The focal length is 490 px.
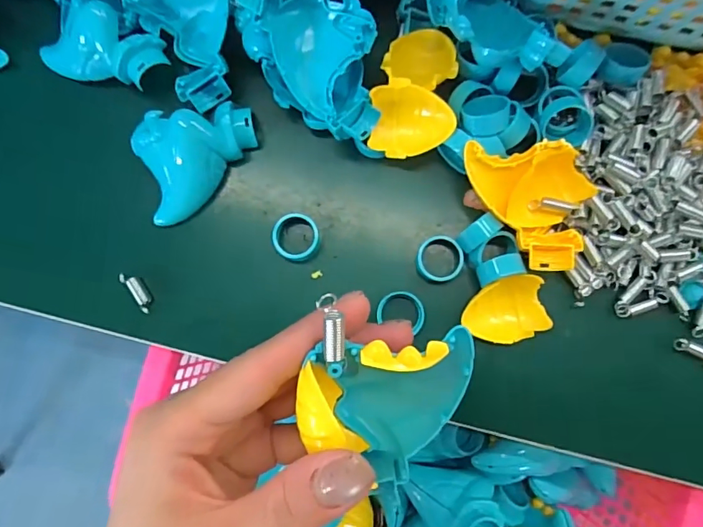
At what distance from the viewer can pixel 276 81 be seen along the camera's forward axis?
26.8cm

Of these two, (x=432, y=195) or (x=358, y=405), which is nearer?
(x=358, y=405)

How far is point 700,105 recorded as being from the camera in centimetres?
25.2

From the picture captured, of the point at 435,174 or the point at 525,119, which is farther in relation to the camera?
the point at 435,174

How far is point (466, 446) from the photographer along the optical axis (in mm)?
307

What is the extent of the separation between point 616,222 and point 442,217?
0.093m

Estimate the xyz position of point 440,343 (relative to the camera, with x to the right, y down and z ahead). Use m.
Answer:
(0.030, 0.027, 0.162)

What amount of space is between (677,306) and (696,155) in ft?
0.268

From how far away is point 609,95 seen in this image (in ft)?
0.839

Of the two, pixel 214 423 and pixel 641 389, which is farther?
pixel 641 389

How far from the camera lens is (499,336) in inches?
10.10

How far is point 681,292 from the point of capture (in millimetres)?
255

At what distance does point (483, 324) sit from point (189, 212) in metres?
0.174

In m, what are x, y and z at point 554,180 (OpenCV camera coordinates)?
(0.108, -0.044, 0.252)

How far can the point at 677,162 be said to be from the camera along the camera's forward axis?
9.59 inches

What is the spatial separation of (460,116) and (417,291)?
0.098 m

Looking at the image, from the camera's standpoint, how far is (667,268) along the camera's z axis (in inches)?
10.13

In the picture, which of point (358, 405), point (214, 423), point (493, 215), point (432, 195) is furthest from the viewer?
point (432, 195)

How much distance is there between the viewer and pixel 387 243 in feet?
0.919

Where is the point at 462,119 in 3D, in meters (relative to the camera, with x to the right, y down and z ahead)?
(0.059, -0.076, 0.257)

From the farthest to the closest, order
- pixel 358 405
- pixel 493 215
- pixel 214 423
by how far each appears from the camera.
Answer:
1. pixel 493 215
2. pixel 358 405
3. pixel 214 423

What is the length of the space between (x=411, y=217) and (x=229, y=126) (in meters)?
0.111

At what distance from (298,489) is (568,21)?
272 mm
